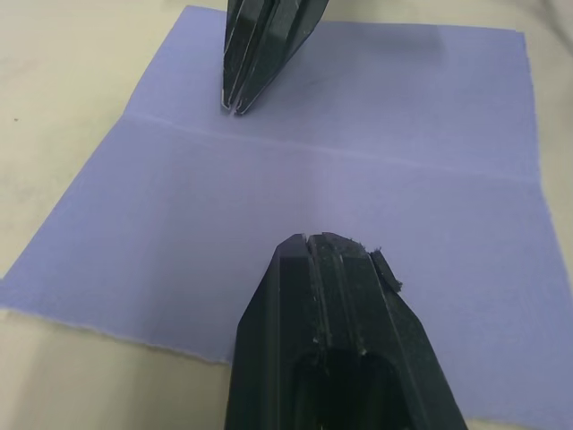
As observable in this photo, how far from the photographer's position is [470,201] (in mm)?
105

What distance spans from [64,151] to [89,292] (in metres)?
0.052

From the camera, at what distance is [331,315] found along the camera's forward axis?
0.059 m

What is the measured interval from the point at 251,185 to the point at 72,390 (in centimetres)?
6.8

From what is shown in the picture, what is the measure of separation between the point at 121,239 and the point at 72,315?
2.2 cm

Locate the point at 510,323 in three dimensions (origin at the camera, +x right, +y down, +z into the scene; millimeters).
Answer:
(54, 26, 84)

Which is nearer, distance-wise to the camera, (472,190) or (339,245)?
(339,245)

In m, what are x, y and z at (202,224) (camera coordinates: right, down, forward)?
(-0.024, 0.003, 0.099)

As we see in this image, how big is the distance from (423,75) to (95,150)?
0.121 meters

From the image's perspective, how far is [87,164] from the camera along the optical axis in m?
0.111

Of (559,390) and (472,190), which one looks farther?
(472,190)

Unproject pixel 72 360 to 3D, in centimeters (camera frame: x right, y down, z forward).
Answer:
(-4.9, 3.4, 8.0)

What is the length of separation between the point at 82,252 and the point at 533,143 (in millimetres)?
143

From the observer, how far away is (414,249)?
97 mm

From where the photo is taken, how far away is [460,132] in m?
0.119

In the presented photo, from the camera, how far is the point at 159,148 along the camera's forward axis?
0.379 feet

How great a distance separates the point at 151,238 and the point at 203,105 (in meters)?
0.056

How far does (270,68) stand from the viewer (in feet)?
0.356

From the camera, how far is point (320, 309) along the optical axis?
6.0cm

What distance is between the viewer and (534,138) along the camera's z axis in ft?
0.386

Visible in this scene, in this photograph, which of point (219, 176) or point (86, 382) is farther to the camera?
point (219, 176)
